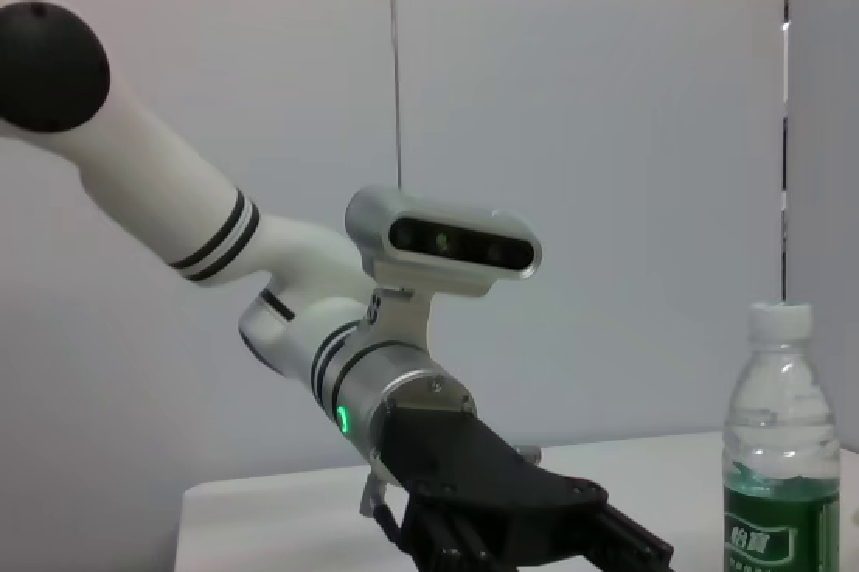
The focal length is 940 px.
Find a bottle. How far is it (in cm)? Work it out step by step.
Pixel: (782, 443)
Edge pixels: (724, 478), (839, 478)
Apparent size = 839 - 724 = 115 px
Real size: about 5.7 cm
Distance = focal length * real size / apparent size = 940 * 5.7 / 115 = 46.6 cm
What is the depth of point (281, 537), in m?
0.672
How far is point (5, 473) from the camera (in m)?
0.795
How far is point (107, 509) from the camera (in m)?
0.818
